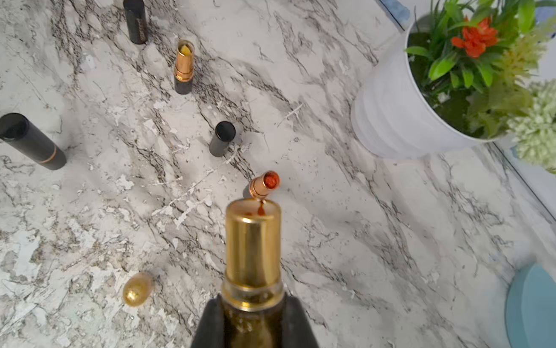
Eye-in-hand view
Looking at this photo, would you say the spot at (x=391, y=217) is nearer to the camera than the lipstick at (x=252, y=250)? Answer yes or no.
no
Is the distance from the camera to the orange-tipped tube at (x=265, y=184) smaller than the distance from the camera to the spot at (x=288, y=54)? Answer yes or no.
yes
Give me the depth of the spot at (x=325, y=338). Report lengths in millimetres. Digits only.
298
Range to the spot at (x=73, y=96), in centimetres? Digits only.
25.7
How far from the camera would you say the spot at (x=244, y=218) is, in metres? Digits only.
0.078
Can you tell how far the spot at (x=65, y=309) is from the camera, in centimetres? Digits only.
22.2
